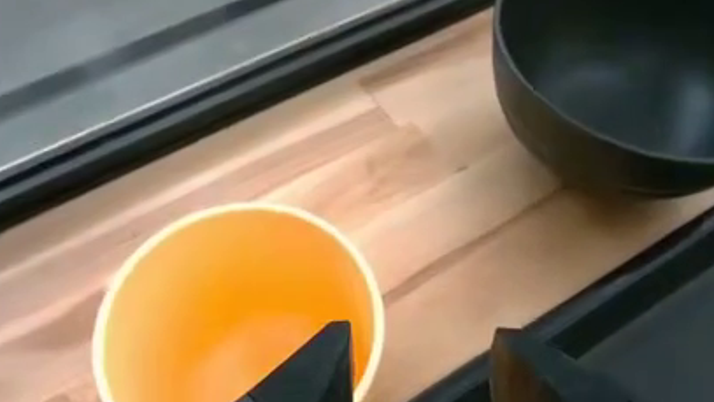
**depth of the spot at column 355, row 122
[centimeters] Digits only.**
34.5

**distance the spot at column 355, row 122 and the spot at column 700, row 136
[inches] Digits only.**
7.7

